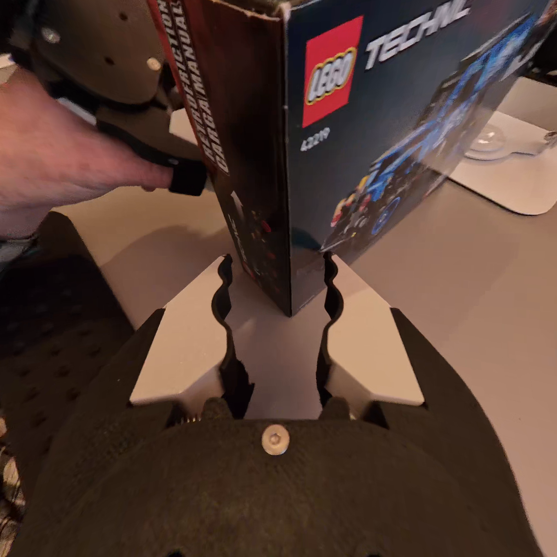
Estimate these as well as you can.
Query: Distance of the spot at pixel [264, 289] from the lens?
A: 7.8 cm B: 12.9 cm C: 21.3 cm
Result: C
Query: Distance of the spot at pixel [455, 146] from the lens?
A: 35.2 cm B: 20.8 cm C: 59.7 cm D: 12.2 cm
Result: B
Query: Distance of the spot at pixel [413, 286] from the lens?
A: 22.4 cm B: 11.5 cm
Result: A
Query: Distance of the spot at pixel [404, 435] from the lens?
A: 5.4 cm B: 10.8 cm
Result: A
